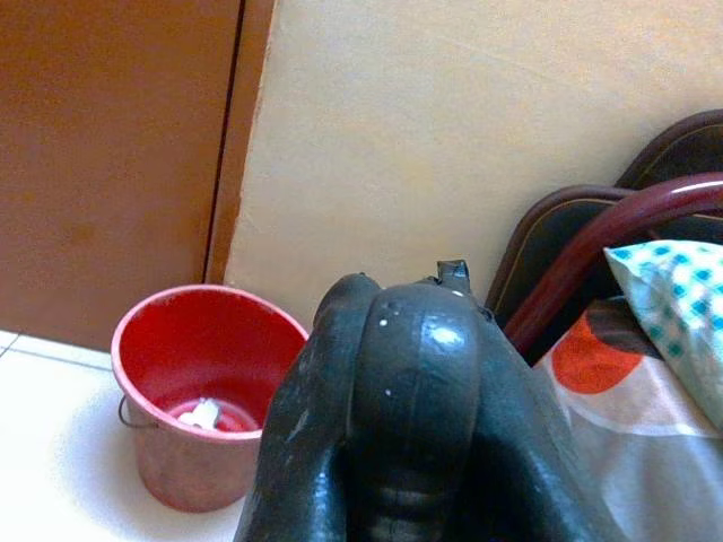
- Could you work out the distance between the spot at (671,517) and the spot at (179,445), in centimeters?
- 56.6 centimeters
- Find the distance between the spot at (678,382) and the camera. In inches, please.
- 18.5 inches
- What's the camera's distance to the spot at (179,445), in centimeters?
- 61.6 centimeters
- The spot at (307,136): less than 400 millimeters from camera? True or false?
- false
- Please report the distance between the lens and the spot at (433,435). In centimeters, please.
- 5.7 centimeters
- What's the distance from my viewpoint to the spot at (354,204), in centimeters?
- 70.8 centimeters
